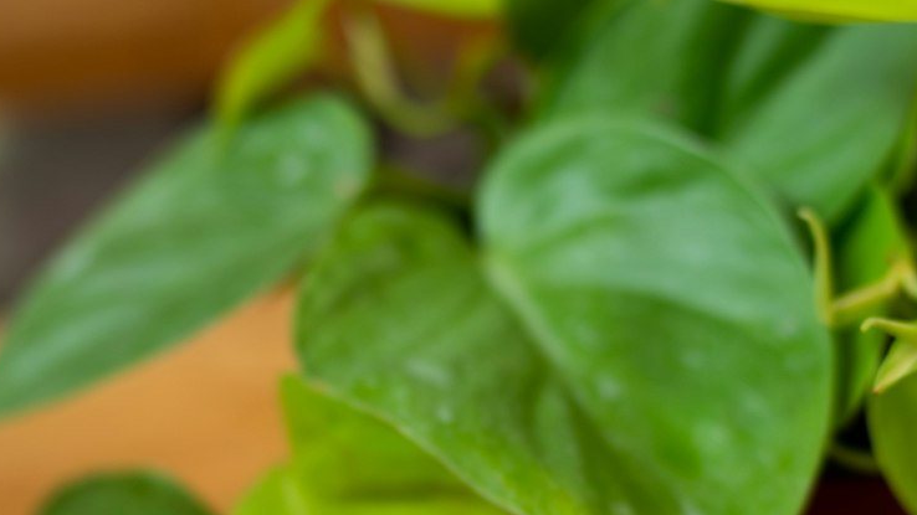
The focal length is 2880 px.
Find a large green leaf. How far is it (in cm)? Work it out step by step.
Position in the image: (599, 358)
Edges: (370, 207), (795, 514)
Span in the image = √((795 − 370)² + (514 − 207)²) = 524 px
Physical span ≈ 8.1 cm
Distance = focal length × physical span / span in the image = 2880 × 8.1 / 524 = 44.5 cm
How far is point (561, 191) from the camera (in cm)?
48.0
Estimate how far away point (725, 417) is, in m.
0.433
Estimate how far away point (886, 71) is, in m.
0.466
